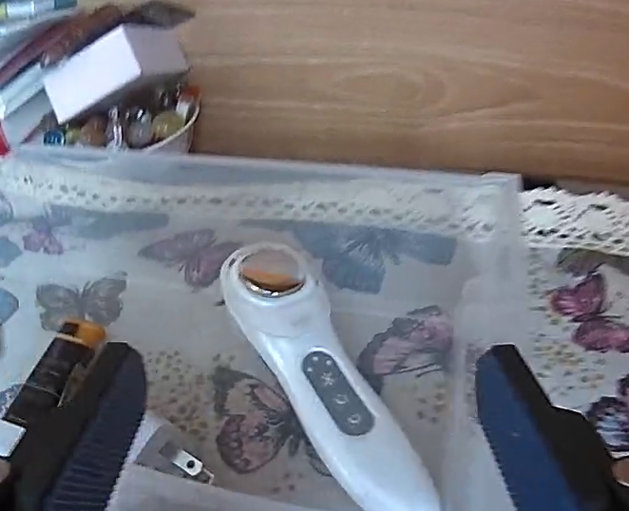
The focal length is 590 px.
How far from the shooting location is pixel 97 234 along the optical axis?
33.9 centimetres

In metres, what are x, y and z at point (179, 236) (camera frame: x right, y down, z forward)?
(-0.079, -0.011, 0.336)

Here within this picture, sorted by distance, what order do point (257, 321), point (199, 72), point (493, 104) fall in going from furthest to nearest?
point (199, 72)
point (493, 104)
point (257, 321)

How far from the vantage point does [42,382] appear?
23.9cm

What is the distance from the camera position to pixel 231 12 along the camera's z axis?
14.26 inches

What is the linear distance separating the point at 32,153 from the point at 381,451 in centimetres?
22.8

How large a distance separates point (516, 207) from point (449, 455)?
101 millimetres

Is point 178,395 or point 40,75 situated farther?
point 40,75

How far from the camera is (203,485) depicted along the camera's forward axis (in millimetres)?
142

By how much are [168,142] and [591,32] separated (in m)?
0.272

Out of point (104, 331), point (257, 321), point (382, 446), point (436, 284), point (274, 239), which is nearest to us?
point (382, 446)

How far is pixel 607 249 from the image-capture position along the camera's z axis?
0.304 meters

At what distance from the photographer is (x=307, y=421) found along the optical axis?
0.717ft

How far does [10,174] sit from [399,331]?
0.861 feet

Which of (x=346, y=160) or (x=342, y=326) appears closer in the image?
(x=342, y=326)

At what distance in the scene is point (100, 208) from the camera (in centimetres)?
34.3

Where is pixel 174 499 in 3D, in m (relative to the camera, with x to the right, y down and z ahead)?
(-0.037, 0.065, 0.144)

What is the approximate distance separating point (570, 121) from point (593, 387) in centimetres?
19.5

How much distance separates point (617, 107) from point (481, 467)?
256 millimetres

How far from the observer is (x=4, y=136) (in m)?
0.334

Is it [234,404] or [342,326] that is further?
[342,326]

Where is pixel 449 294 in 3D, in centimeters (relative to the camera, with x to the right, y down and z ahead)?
(6.7, 2.0, 28.8)

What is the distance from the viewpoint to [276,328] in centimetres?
23.6
